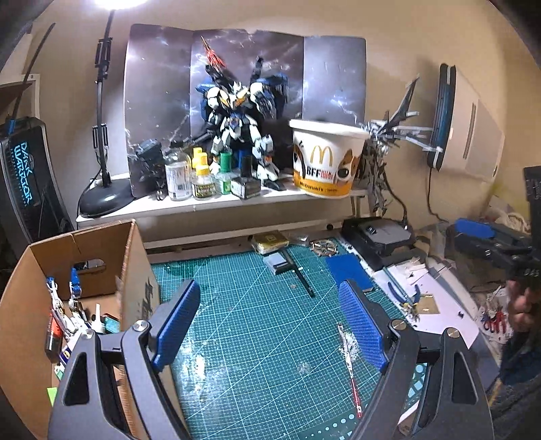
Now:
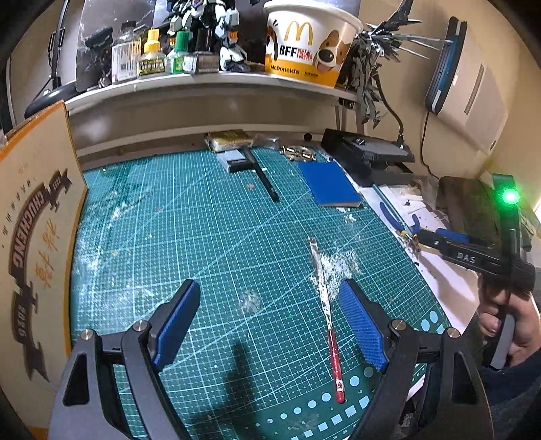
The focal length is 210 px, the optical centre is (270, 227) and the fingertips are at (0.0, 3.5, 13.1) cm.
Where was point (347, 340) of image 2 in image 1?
[363, 383]
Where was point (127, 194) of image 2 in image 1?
[200, 295]
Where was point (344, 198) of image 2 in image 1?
[360, 286]
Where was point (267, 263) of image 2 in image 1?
[312, 343]
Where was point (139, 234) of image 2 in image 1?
[221, 329]
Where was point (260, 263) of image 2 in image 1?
[307, 343]
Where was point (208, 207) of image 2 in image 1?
[267, 306]
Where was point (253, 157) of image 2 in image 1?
[291, 258]
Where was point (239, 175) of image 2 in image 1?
[283, 276]
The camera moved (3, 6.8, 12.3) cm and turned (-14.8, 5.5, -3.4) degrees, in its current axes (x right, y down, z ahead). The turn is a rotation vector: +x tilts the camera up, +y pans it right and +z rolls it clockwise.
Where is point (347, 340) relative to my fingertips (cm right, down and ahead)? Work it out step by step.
In image 1: (363, 383)
Lens distortion: too large to triangulate
Estimated depth ≈ 16.2 cm
Right of the camera ≈ 7.0 cm
Down from the camera ≈ 10.3 cm
From the fingertips = (right, down, depth) - fingertips = (7.0, 10.3, 16.2) - (0.0, 3.5, 13.1) = (7.0, 6.8, 3.1) cm
Between the fingers? no
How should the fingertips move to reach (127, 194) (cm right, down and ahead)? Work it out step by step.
In image 1: (200, 295)
Lens distortion: too large to triangulate
Estimated depth ≈ 24.3 cm
Right of the camera ≈ -20.0 cm
Down from the camera ≈ -4.6 cm
From the fingertips = (right, down, depth) - fingertips = (-20.0, -4.6, 24.3) - (0.0, 3.5, 13.1) = (-20.0, -8.1, 11.2) cm
Between the fingers? no
